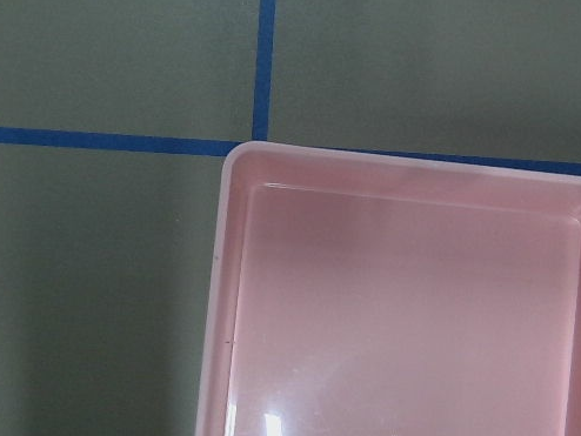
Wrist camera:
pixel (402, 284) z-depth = 13.9in
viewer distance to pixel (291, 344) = 13.7in
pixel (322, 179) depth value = 12.4in
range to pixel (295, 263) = 13.7in
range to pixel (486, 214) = 14.0in
